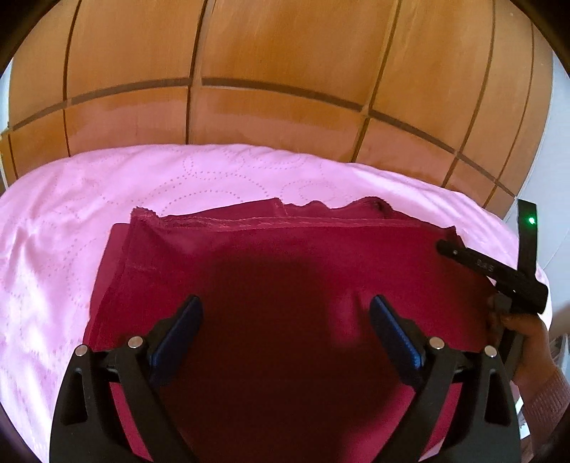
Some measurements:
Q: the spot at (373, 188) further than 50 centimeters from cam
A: Nope.
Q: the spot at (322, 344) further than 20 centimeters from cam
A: Nope.
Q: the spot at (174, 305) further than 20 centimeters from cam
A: Nope.
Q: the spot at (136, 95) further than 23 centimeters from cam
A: Yep.
